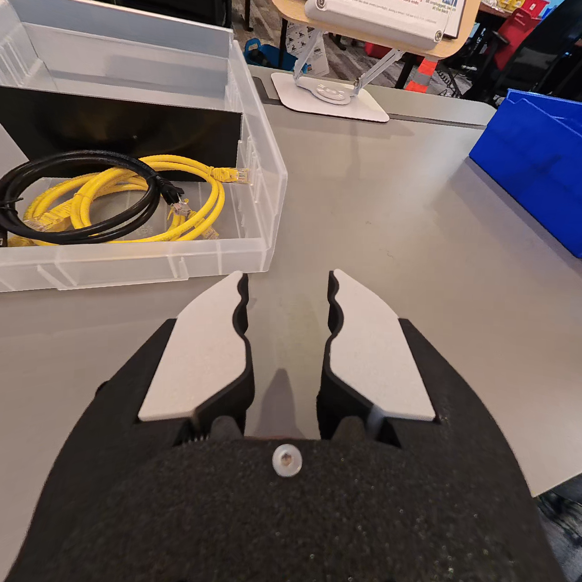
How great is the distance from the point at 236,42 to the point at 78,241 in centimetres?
26.6

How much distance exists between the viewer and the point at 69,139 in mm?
216

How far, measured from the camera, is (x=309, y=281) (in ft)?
0.774

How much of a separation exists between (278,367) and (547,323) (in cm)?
30.0

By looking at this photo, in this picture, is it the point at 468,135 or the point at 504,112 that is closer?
the point at 504,112

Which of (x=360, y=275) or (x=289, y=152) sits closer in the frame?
(x=360, y=275)

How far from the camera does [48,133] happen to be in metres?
0.208

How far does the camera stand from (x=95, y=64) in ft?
0.895

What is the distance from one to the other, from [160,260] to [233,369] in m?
0.123

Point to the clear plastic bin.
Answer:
(264, 151)

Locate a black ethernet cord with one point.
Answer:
(104,157)

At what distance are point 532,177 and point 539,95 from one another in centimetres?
16.9

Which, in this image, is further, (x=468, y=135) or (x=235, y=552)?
(x=468, y=135)

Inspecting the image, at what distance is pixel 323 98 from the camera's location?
1.551ft

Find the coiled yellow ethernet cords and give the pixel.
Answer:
[201, 220]

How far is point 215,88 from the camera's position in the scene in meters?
0.316

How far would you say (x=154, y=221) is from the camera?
9.29 inches

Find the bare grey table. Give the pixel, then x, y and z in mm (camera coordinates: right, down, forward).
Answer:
(362,204), at (94, -113, 320)

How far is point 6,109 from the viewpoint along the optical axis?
189mm

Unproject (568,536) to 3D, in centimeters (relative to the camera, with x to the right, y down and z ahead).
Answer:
(24.6, 21.8, 21.7)

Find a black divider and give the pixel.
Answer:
[126,126]

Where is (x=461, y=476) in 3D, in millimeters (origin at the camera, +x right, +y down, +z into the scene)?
(35, 38, 50)
